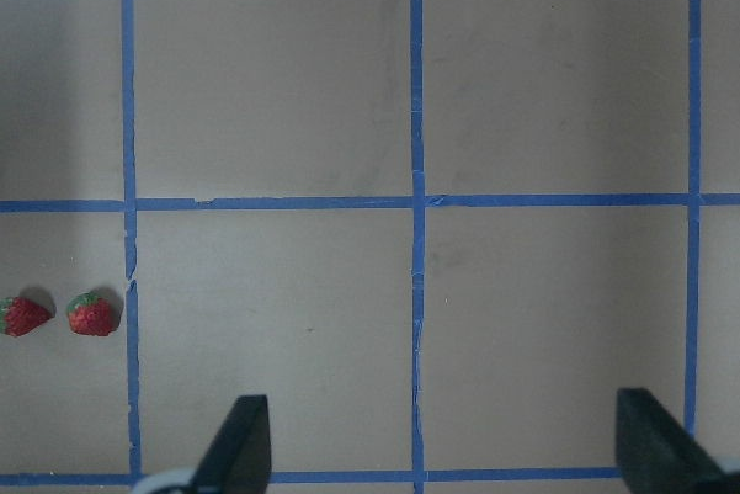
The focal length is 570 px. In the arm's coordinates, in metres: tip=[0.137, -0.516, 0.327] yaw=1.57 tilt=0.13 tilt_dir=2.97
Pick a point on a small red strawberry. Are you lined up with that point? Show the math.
Small red strawberry: pixel (22, 315)
Spot straight below the gripper: (405, 278)
Error right in the image ≈ -0.313 m
Error up in the image ≈ -0.021 m
Image right, in the arm's axes = (cos(yaw), sin(yaw)) = (cos(1.57), sin(1.57)) = (0.001, 1.000)
Image up, in the arm's axes = (-sin(yaw), cos(yaw)) = (-1.000, 0.001)
Move = error right · image right + error up · image up = -0.313 · (0.001, 1.000) + (-0.021) · (-1.000, 0.001) = (0.021, -0.313) m
New position = tip + move = (0.137, -0.516) + (0.021, -0.313) = (0.158, -0.829) m
Length of the move = √(0.021² + (-0.313)²) = 0.314 m
Lined up (within 0.02 m)? 0.314 ≥ 0.02, so no
